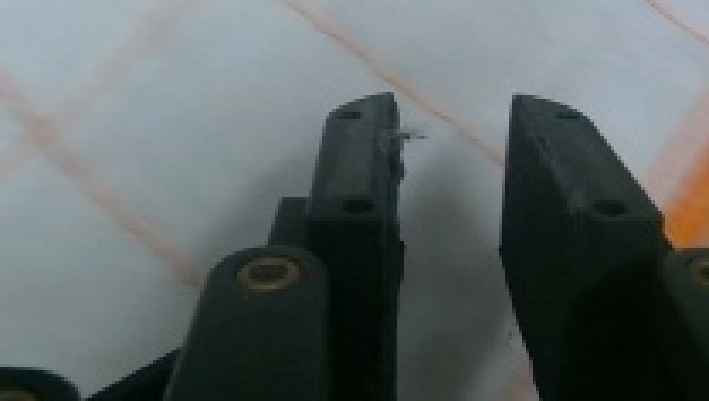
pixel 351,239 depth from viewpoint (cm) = 7.5
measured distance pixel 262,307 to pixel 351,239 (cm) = 1.3
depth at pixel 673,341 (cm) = 6.4
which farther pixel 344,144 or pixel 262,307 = pixel 344,144
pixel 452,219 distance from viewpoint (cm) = 12.0
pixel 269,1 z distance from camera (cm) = 13.4
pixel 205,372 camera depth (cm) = 6.0
